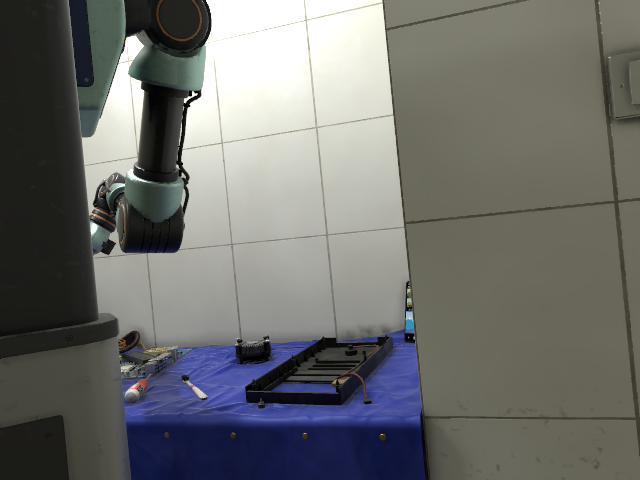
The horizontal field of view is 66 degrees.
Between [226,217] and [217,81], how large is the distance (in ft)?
1.32

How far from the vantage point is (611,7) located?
67.5 centimetres

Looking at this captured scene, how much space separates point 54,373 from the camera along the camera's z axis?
421mm

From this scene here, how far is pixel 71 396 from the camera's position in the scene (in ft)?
1.40

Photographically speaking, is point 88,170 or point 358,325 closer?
point 358,325

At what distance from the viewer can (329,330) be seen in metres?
1.38

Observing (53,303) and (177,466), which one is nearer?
(53,303)

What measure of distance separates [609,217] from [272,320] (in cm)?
95.2

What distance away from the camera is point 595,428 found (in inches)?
27.29

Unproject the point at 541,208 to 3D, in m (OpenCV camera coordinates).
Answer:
(0.317, -0.045, 0.706)

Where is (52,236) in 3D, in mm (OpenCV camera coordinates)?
(-238, -3, 439)

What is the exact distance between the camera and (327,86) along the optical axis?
4.463ft

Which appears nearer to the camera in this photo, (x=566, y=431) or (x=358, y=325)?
(x=566, y=431)

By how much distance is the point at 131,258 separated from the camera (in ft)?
5.09

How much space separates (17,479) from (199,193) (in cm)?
113.2

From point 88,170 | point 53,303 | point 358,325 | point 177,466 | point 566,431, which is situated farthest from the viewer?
point 88,170

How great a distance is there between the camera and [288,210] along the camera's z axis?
1401 millimetres

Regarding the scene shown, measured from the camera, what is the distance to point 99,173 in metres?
1.58

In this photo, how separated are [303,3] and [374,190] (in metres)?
0.56

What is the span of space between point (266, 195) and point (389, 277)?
42.0cm

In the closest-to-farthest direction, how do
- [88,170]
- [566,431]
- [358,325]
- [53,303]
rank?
[53,303] → [566,431] → [358,325] → [88,170]

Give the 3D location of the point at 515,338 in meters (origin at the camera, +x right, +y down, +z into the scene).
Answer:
(0.285, 0.144, 0.720)

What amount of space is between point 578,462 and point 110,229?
0.95 metres
